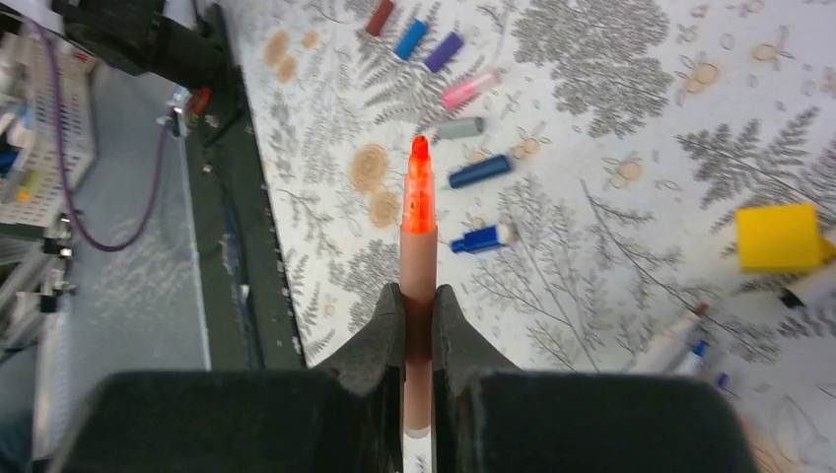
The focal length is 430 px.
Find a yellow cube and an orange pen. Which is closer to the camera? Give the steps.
Yellow cube: at (779, 238), depth ~ 17.0 cm
Orange pen: at (419, 229), depth ~ 11.8 cm
Comparison: 11.8 < 17.0
Answer: orange pen
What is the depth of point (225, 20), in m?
0.531
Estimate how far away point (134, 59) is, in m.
0.428
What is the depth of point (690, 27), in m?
0.227
